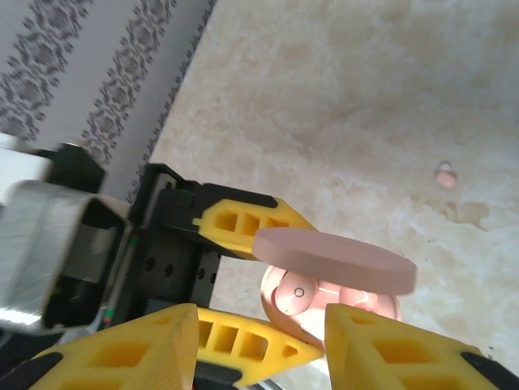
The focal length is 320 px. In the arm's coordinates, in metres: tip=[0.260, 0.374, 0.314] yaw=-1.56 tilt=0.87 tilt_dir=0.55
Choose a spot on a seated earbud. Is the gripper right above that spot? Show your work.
Seated earbud: pixel (293, 298)
Where the gripper would land: (316, 309)
Error right in the picture ≈ -0.008 m
Error up in the picture ≈ 0.004 m
Picture right, in the arm's axes = (cos(yaw), sin(yaw)) = (cos(-1.56), sin(-1.56)) = (0.011, -1.000)
Picture up, in the arm's axes = (-sin(yaw), cos(yaw)) = (1.000, 0.011)
Move = error right × picture right + error up × picture up = -0.008 × (0.011, -1.000) + 0.004 × (1.000, 0.011) = (0.004, 0.008) m
Goal = tip + move = (0.260, 0.374) + (0.004, 0.008) = (0.264, 0.382) m
Distance to move = √(0.004² + 0.008²) = 0.009 m
Lined up (within 0.02 m)? 0.009 < 0.02, so yes
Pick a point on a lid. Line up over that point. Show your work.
Lid: pixel (332, 258)
Where the gripper would land: (316, 309)
Error right in the picture ≈ 0.018 m
Error up in the picture ≈ 0.018 m
Picture right, in the arm's axes = (cos(yaw), sin(yaw)) = (cos(-1.56), sin(-1.56)) = (0.011, -1.000)
Picture up, in the arm's axes = (-sin(yaw), cos(yaw)) = (1.000, 0.011)
Move = error right × picture right + error up × picture up = 0.018 × (0.011, -1.000) + 0.018 × (1.000, 0.011) = (0.018, -0.018) m
Goal = tip + move = (0.260, 0.374) + (0.018, -0.018) = (0.278, 0.356) m
Distance to move = √(0.018² + (-0.018)²) = 0.025 m
Lined up before moving (within 0.02 m)? 0.025 ≥ 0.02, so no
